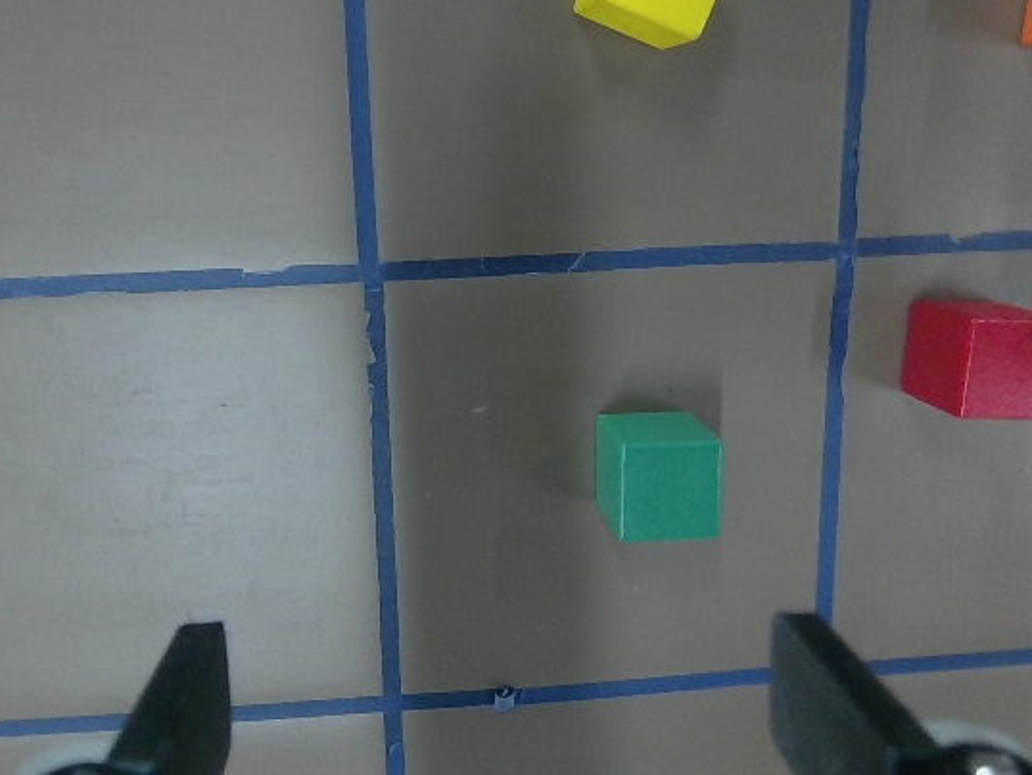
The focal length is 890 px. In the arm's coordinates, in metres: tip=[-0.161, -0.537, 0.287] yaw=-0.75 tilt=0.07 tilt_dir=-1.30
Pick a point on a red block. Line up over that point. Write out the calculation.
Red block: pixel (969, 348)
Where the gripper would land: (418, 346)
Offset right in the image ≈ 0.256 m
Offset up in the image ≈ 0.001 m
Image right, in the arm's axes = (cos(yaw), sin(yaw)) = (cos(-0.75), sin(-0.75)) = (0.732, -0.682)
Image up, in the arm's axes = (-sin(yaw), cos(yaw)) = (0.682, 0.732)
Move = offset right × image right + offset up × image up = 0.256 × (0.732, -0.682) + 0.001 × (0.682, 0.732) = (0.188, -0.174) m
New position = tip + move = (-0.161, -0.537) + (0.188, -0.174) = (0.027, -0.711) m
Distance to move = √(0.188² + (-0.174)²) = 0.256 m
Lined up already (within 0.02 m)? 0.256 ≥ 0.02, so no
